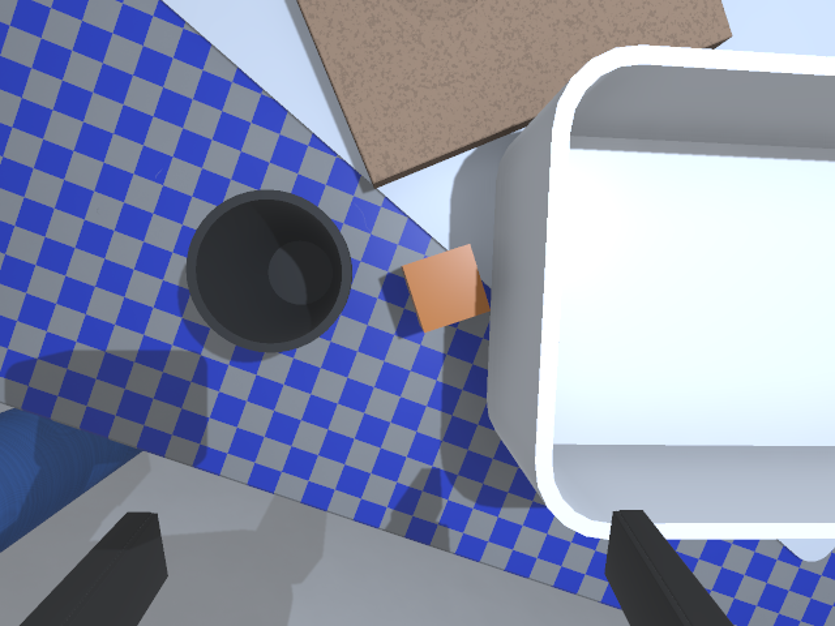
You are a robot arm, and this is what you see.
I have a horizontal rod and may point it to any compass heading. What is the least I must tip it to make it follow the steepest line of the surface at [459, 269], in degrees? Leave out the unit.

0

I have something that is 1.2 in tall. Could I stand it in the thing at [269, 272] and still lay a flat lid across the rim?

Yes.

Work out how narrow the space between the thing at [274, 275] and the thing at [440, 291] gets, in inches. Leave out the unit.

0.8

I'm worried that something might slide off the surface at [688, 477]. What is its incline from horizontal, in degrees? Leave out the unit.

90

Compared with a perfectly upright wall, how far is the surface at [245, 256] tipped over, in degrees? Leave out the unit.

13

